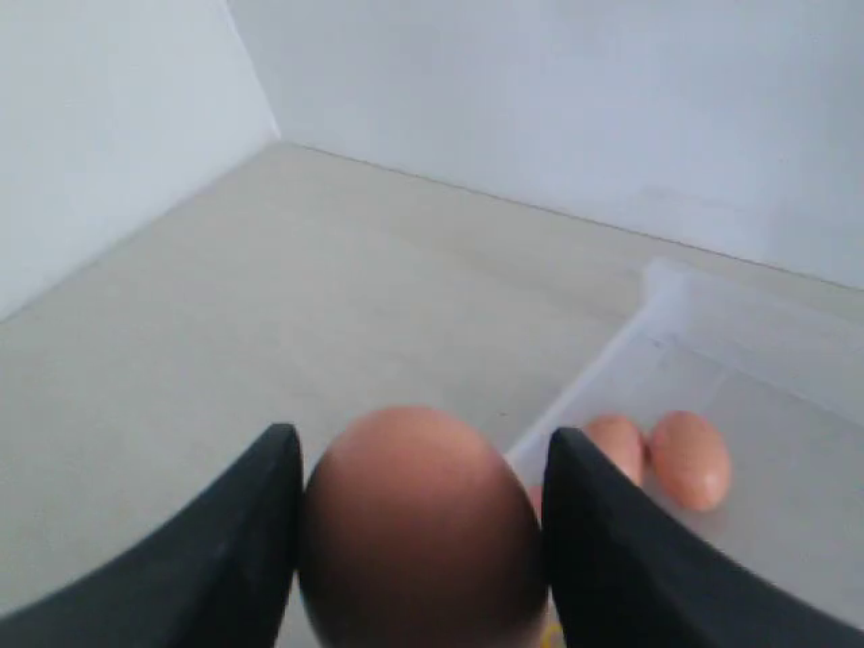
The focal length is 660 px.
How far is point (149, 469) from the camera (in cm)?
51.8
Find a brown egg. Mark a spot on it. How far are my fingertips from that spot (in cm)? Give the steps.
Where the fingertips would meet: at (427, 472), depth ≈ 12.0 cm
Brown egg: at (421, 543), depth ≈ 9.5 cm
Forward = object depth − fingertip depth = 9.5 − 12.0 = -2.5 cm
Right of the fingertips ≈ -0.1 cm
Down from the fingertips ≈ 0.3 cm
Total distance = √(forward² + right² + down²) = √((-2.5)² + (-0.1)² + 0.3²) = 2.5 cm
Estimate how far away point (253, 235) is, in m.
0.746
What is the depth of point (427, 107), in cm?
67.4
